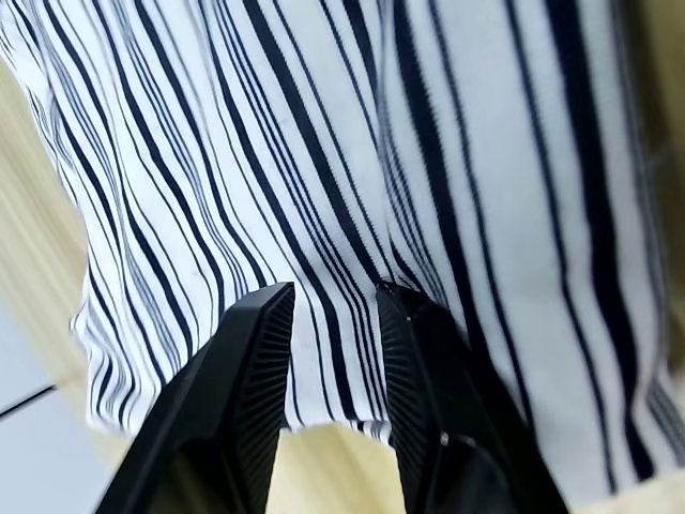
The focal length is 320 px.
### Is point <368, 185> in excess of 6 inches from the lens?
Nope

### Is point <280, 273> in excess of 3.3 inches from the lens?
Yep

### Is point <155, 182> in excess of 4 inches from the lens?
Yep

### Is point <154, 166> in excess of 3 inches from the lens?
Yep

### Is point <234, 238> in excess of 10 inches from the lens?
Nope

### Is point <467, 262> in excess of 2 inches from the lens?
Yep

